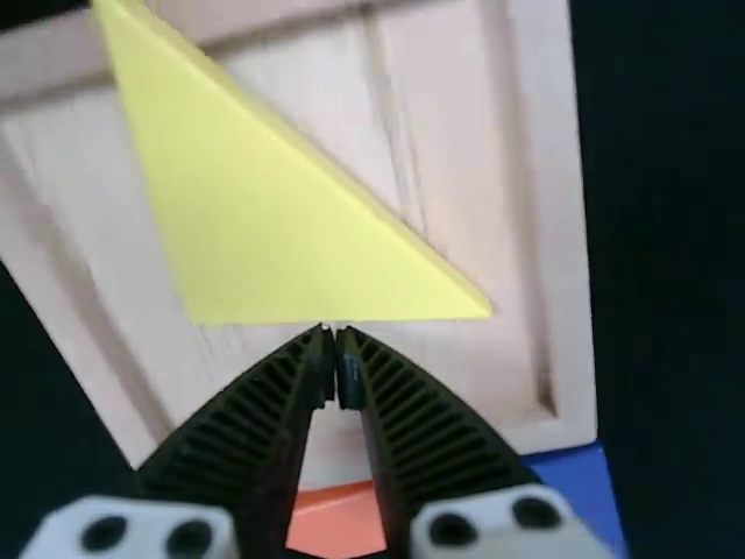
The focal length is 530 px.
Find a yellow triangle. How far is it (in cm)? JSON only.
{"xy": [275, 238], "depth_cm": 11.6}
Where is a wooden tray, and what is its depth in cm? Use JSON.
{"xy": [440, 99], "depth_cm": 10.7}
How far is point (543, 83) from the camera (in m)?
0.106
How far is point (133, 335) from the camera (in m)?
0.131
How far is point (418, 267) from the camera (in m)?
0.120
